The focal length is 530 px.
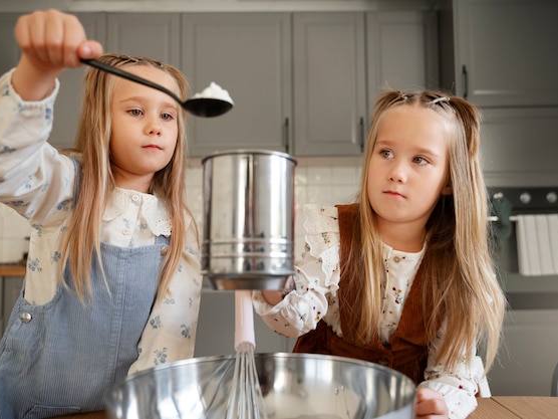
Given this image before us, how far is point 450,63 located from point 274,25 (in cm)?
80

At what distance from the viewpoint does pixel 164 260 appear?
876 mm

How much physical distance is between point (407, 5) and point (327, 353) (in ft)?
6.66

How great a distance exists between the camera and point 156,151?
0.84m

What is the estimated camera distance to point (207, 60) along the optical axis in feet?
7.86

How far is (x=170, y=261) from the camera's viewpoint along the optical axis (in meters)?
0.87

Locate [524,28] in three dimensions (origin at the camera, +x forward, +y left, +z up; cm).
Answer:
(219, -102, 75)

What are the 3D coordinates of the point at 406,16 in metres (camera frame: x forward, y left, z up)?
(2.42, -0.59, 0.88)

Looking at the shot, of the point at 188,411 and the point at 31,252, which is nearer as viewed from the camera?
the point at 188,411

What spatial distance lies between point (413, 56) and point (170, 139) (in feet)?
6.03

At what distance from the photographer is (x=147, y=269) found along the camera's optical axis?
858 millimetres

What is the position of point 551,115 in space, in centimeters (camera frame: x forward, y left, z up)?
(214, -111, 38)

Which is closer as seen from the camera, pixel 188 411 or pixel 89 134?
pixel 188 411

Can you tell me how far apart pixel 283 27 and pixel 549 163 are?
1.28 meters

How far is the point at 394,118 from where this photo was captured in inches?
34.6

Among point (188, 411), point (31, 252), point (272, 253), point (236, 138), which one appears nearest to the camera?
point (272, 253)

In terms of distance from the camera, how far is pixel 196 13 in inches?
94.8

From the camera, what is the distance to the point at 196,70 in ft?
7.86

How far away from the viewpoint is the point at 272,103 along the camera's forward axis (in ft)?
7.82

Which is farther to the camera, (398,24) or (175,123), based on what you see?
(398,24)

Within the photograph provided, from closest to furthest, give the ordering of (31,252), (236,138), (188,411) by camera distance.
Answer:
(188,411) → (31,252) → (236,138)

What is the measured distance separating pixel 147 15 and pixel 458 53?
1.38m

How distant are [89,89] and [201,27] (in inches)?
64.3
